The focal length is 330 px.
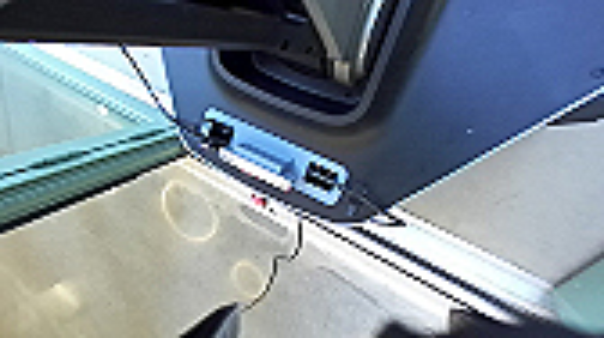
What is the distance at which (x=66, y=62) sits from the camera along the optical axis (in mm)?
1022

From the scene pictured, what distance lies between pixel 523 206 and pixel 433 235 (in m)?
0.167

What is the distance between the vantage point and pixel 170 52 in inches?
18.17

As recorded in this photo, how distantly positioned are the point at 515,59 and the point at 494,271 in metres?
0.474

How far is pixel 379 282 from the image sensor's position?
0.742 meters

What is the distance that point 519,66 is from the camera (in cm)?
30.4

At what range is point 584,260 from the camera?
0.555 m

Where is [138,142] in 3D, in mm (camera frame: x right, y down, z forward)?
(-404, -66, 809)

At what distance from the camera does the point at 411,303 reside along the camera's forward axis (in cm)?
70.9

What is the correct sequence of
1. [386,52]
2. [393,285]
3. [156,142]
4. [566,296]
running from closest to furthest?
1. [386,52]
2. [566,296]
3. [393,285]
4. [156,142]

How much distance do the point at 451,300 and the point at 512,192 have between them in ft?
0.856

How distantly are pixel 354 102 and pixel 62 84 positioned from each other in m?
1.067

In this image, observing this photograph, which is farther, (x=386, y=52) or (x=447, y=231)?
(x=447, y=231)

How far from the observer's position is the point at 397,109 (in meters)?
0.350

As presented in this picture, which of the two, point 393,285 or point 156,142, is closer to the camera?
point 393,285

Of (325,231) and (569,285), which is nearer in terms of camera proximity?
(569,285)

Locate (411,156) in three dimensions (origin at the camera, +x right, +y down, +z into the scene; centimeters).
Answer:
(12.2, -1.3, 35.5)

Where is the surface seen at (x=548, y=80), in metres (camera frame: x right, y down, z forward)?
(0.230, -0.081, 0.298)

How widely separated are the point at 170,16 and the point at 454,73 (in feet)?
0.929

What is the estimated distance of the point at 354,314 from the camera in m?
0.805

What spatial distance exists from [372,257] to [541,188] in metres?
0.356

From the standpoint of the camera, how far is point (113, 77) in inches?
37.10

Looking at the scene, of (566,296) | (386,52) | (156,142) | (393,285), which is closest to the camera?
(386,52)
